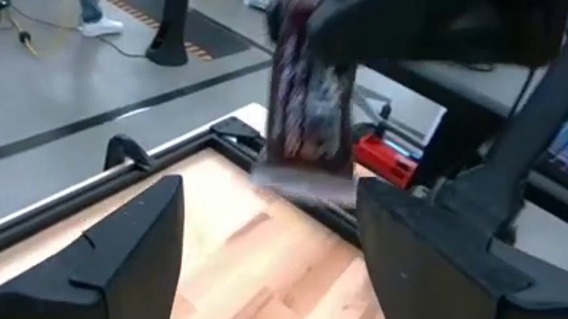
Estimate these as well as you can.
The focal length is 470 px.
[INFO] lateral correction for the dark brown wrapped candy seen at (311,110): Right
